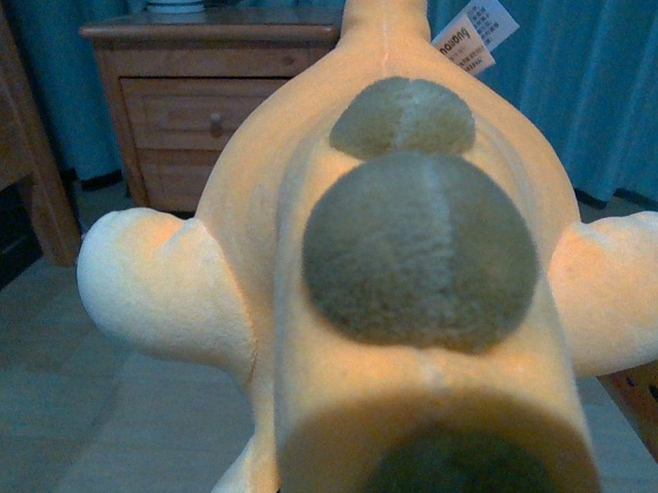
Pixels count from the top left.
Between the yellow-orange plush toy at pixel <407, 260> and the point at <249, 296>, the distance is 2.7 inches.
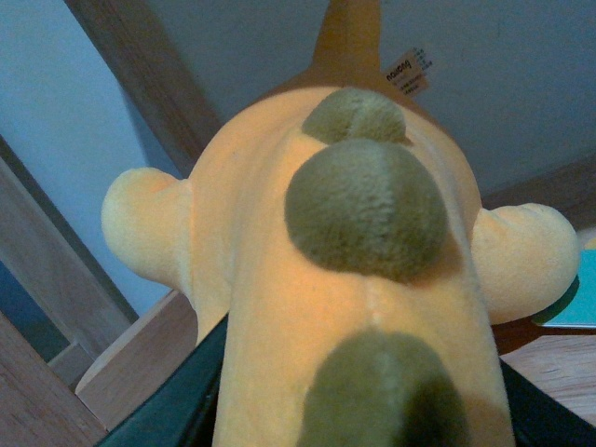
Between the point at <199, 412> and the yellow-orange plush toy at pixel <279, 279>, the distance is 1.2 inches.
